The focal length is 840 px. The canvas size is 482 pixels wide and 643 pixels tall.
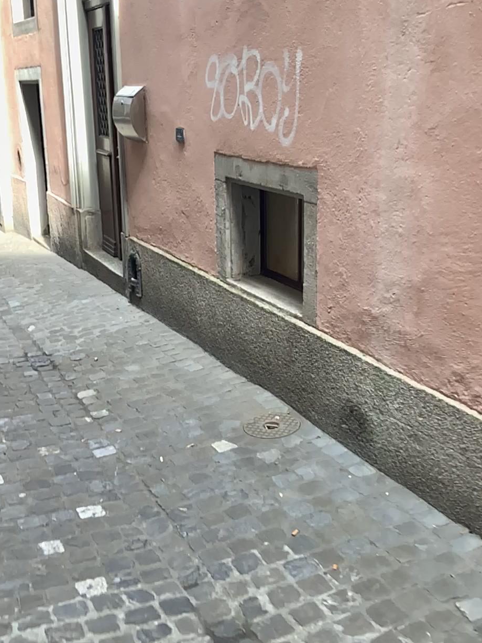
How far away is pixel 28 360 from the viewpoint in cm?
478

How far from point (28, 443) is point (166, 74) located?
2.28 m

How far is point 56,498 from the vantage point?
3099 mm

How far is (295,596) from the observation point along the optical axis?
8.03ft

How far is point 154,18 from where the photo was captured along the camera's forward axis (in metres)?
4.80

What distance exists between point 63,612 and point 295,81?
219cm

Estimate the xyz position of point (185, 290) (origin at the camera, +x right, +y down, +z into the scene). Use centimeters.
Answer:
(-32, -18, 478)

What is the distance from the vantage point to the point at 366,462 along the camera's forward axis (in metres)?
3.19

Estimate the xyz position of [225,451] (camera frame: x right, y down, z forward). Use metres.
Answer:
(-0.06, 0.53, 3.42)

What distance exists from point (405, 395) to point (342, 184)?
0.84 m

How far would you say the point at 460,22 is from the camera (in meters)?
2.43

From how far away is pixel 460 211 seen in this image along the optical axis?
255 cm

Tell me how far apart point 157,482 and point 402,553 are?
102cm

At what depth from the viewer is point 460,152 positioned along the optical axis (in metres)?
2.51

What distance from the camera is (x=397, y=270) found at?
2.90 m

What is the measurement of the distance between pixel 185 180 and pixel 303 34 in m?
1.46

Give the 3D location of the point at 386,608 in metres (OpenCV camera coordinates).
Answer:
(0.41, 0.81, 2.35)

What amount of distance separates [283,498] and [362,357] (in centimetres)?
62
